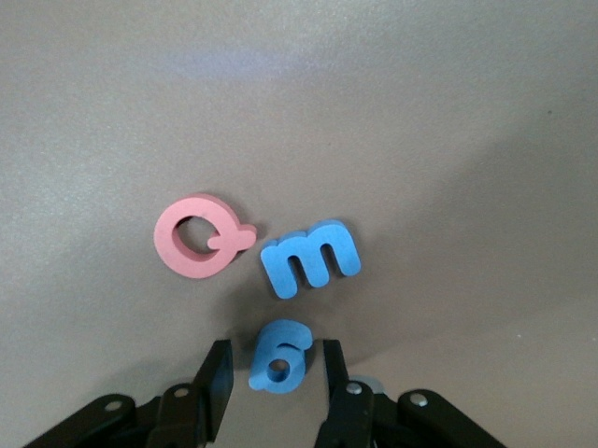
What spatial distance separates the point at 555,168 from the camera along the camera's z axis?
0.146 meters

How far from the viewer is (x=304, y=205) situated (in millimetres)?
146

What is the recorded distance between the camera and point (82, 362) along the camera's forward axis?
0.161 metres

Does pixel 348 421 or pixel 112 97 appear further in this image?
pixel 112 97

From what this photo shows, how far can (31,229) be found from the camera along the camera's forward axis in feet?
0.474

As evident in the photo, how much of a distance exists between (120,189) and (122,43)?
0.053m

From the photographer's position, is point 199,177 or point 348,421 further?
point 199,177

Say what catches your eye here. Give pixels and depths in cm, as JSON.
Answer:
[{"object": "small blue letter", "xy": [278, 356], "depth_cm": 15.6}]

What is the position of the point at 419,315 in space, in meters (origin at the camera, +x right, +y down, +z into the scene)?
(0.053, 0.040, 0.161)

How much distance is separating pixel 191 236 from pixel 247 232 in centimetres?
2.5

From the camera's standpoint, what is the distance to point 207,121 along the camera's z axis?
0.136 metres

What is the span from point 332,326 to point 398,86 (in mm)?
103

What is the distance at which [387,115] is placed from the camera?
0.454 feet

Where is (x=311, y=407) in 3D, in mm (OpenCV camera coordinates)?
(5, 87, 172)

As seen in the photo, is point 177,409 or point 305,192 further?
point 305,192

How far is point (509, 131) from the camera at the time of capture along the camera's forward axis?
0.465 ft

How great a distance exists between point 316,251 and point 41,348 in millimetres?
130

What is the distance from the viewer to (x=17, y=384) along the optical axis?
6.42 inches
